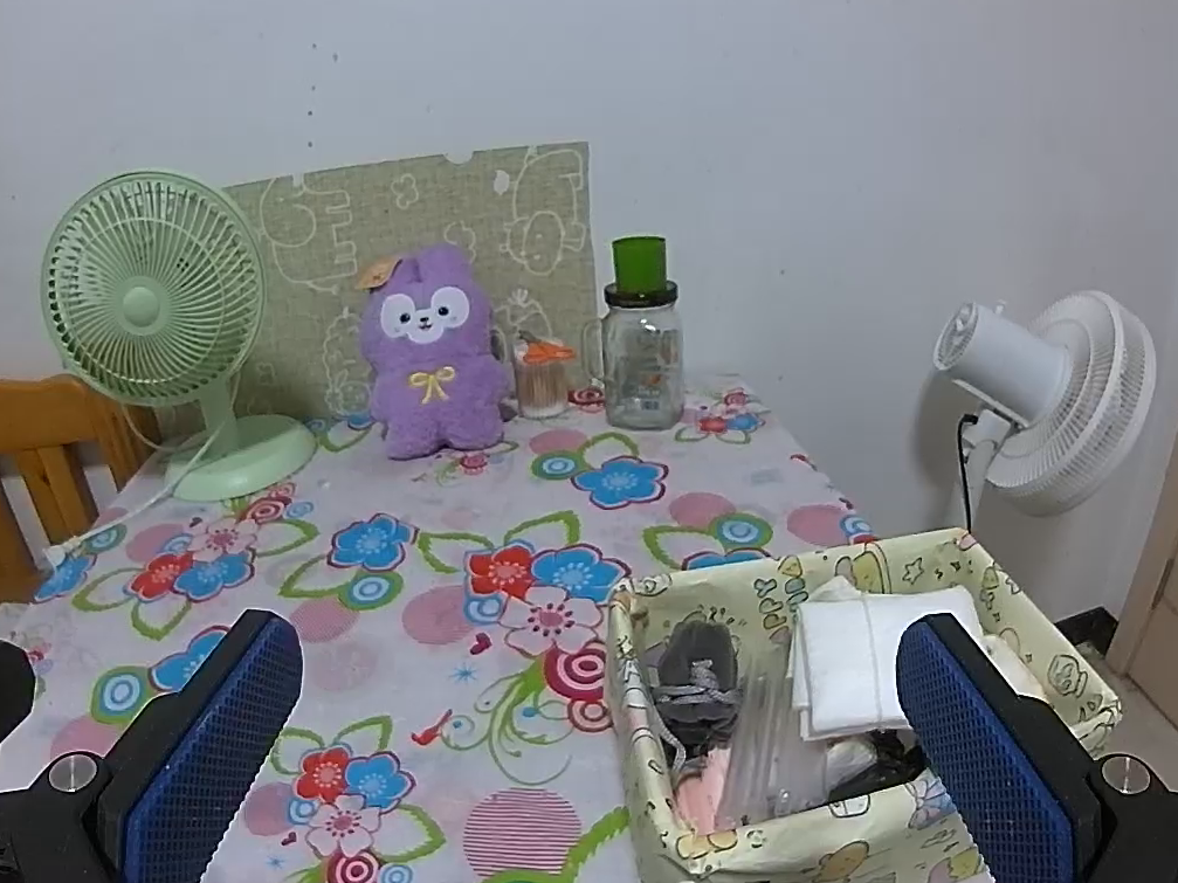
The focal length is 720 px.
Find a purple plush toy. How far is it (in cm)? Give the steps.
Position in the image: (429, 316)
Endpoints: (366, 360), (489, 342)
Size in the image = sqrt((489 - 366)^2 + (360 - 342)^2) = 124 px
True size ≈ 12.9 cm
Depth = focal length * true size / size in the image = 720 * 12.9 / 124 = 74.9 cm
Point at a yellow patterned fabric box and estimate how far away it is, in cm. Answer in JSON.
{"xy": [820, 866], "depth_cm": 20.3}
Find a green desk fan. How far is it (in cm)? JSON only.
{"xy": [150, 263], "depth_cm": 51.6}
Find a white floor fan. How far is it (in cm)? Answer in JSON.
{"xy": [1060, 390], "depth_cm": 72.4}
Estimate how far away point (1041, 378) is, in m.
0.729
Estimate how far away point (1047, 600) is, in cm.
117.6
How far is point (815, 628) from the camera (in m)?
0.302
